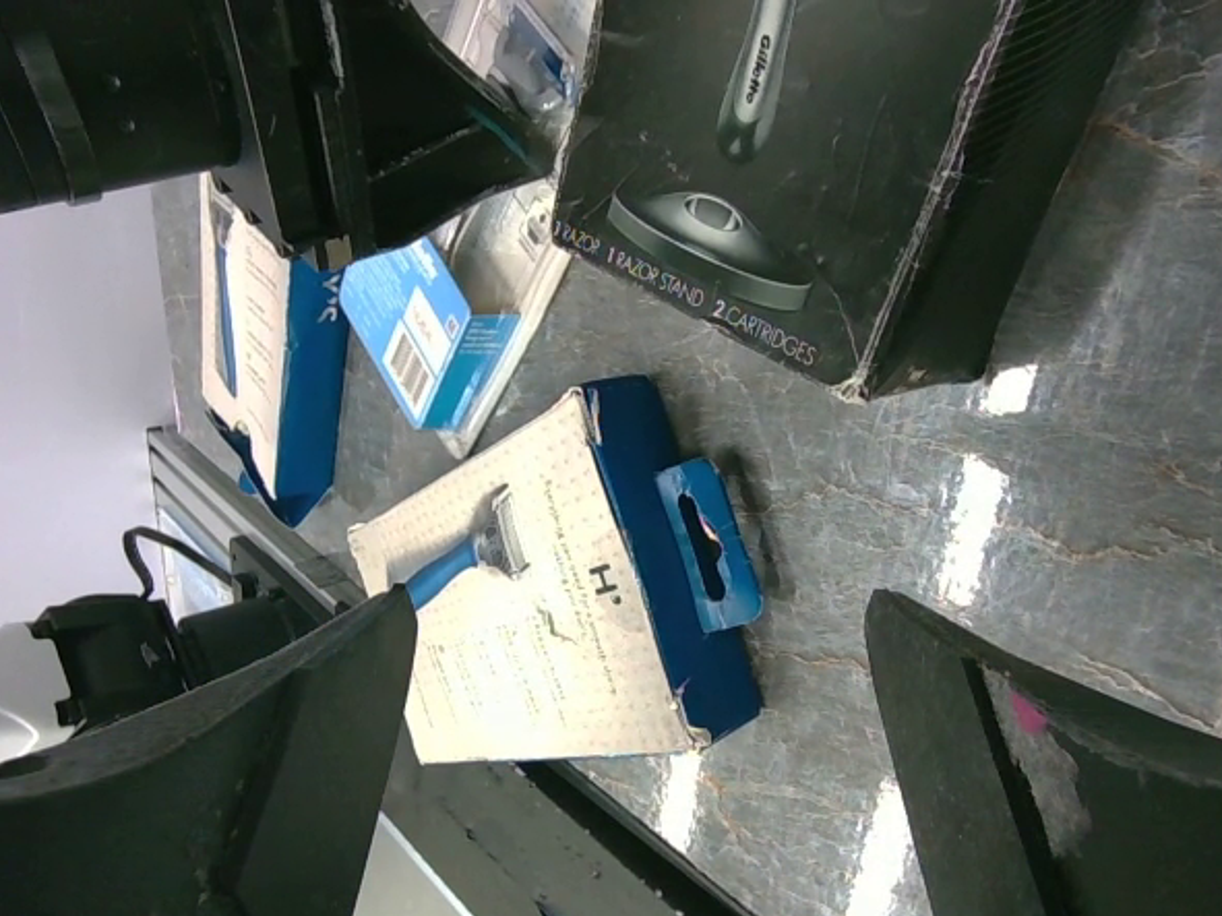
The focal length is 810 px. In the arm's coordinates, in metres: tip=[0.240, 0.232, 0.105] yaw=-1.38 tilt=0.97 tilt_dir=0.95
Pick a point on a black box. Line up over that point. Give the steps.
Black box: at (826, 176)
Where the gripper would land: (891, 519)
Offset right in the image ≈ 0.010 m, after correcting for the viewing angle (in raw pixels, the point is left of the landing spot)
Offset up in the image ≈ 0.079 m
Image right, in the arm's axes = (cos(yaw), sin(yaw)) = (cos(-1.38), sin(-1.38)) = (0.190, -0.982)
Image up, in the arm's axes = (-sin(yaw), cos(yaw)) = (0.982, 0.190)
Move = offset right · image right + offset up · image up = 0.010 · (0.190, -0.982) + 0.079 · (0.982, 0.190) = (0.079, 0.005) m
Target = tip + move = (0.240, 0.232) + (0.079, 0.005) = (0.319, 0.237) m
Length of the move = √(0.079² + 0.005²) = 0.079 m
Lined up before moving (within 0.02 m)? 0.079 ≥ 0.02, so no
